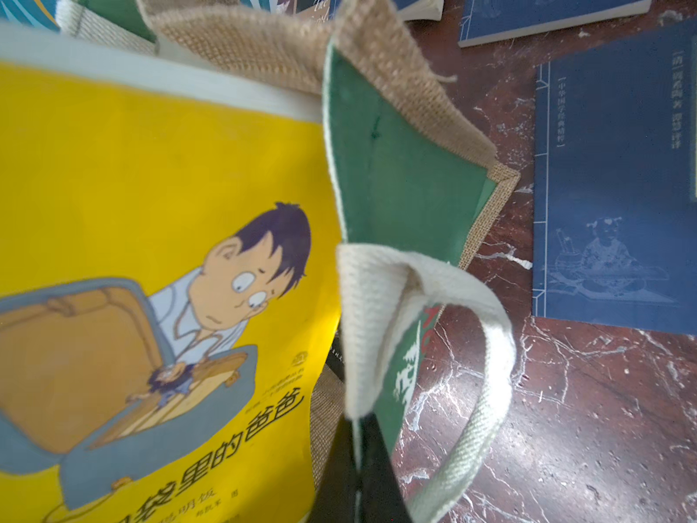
does the gripper need to shift left to line up with the yellow book @ [125, 228]
True or false?
True
Compute the up-down displacement of the yellow book @ [125, 228] from the gripper's pointing axis in the gripper's own frame. No need to be exact. Spell it out.
Up six centimetres
Work out how far the yellow book @ [125, 228] is from the camera's viewpoint. No need to be exact. Spell it out.
Seven centimetres
